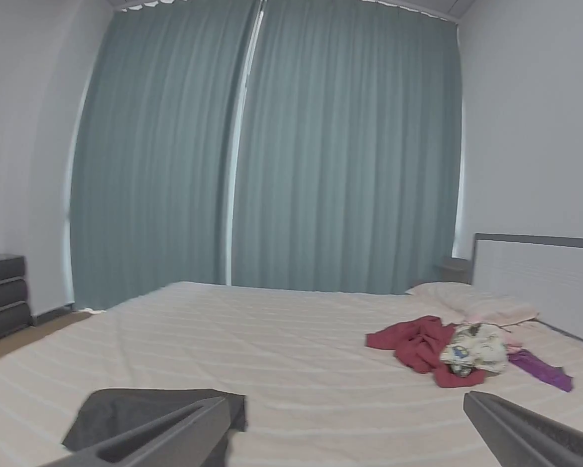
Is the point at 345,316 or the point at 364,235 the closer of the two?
the point at 345,316

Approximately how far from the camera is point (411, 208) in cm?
188.4

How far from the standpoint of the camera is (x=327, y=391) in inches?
20.41

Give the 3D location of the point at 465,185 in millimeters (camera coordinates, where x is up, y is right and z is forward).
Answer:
(420, 1348, 1751)

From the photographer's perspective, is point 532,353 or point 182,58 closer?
point 532,353

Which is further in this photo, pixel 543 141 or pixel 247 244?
pixel 247 244

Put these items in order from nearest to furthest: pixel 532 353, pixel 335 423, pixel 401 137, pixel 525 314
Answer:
pixel 335 423
pixel 532 353
pixel 525 314
pixel 401 137

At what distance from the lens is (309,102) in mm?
1904

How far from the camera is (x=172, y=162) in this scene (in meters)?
1.978

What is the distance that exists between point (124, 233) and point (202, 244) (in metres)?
0.716

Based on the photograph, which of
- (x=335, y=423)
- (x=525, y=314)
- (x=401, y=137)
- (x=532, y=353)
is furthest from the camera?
(x=401, y=137)

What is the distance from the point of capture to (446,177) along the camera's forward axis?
186.1 cm

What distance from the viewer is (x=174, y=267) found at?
201.1 cm

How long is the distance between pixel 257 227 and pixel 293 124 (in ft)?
2.674

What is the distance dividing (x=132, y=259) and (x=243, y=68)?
1.748 meters

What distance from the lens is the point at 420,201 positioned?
1.880 meters

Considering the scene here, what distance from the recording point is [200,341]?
77.5cm

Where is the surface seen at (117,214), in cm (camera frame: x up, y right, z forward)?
(19.0, -145.9, 201.0)

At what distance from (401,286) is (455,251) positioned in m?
0.548

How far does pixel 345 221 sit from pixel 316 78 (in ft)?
3.768

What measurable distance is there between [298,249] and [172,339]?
1.258 meters

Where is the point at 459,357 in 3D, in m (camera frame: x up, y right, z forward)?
(-0.314, 0.428, 0.522)

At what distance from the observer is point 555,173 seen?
2.819 feet
